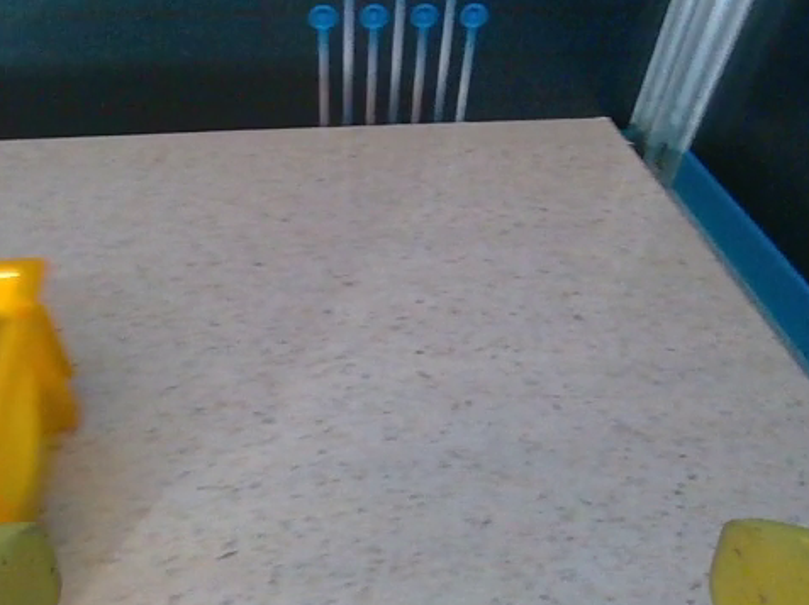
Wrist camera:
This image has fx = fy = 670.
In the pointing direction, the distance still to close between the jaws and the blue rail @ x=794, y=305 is 32.6cm.
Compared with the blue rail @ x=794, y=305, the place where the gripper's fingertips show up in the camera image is lower.
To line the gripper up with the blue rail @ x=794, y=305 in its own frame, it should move 27.7cm right and 11.7cm down.
